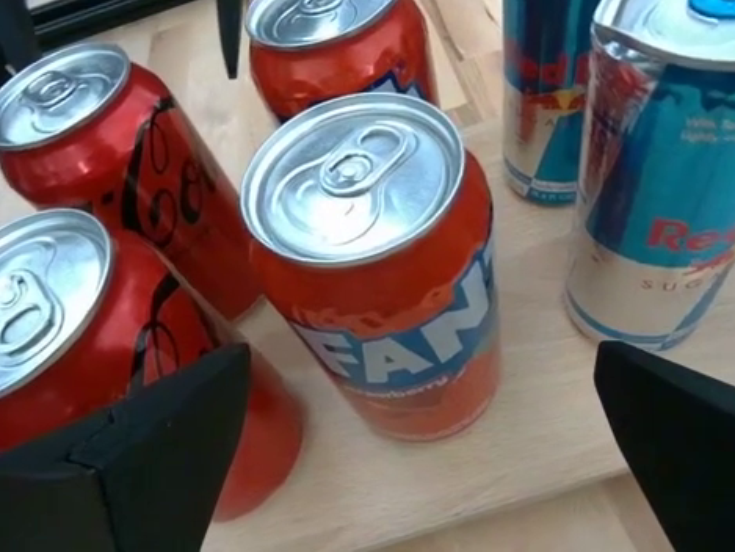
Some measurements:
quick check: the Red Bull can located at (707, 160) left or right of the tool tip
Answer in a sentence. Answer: The Red Bull can located at (707, 160) is positioned to the gripper's right.
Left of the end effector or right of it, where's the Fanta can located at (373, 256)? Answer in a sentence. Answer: Compared with the jaws, the Fanta can located at (373, 256) is off to the left.
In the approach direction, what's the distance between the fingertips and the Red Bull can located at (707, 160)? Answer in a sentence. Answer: Looking down the gripper's axis, the fingertips are behind the Red Bull can located at (707, 160) by 0.9 inches.
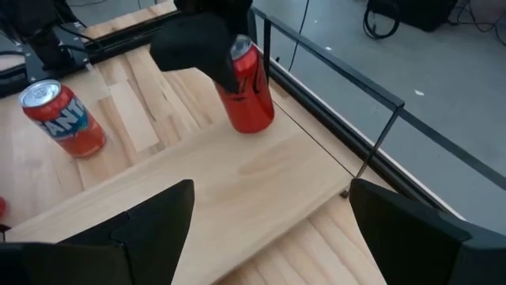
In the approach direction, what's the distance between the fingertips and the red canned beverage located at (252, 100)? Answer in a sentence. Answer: Looking down the gripper's axis, the fingertips are behind the red canned beverage located at (252, 100) by 8.9 inches.
